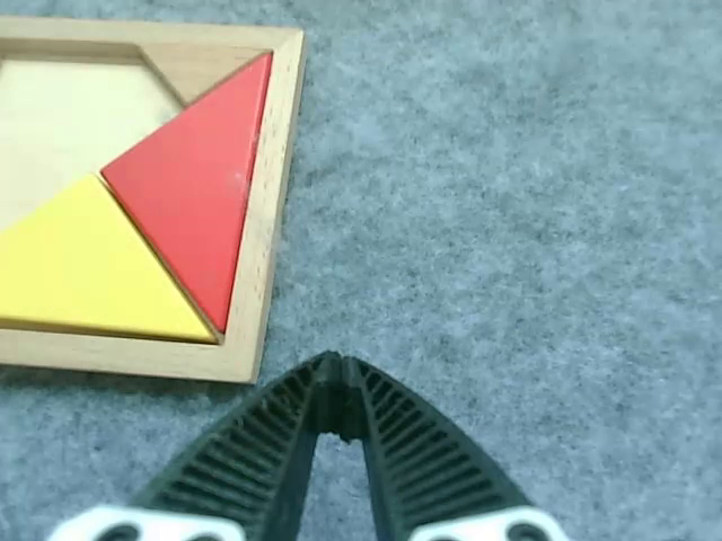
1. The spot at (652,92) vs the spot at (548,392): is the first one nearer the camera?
no
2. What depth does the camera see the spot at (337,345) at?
around 0.150 m
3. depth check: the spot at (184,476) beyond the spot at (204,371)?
no
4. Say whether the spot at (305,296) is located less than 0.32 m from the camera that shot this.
yes
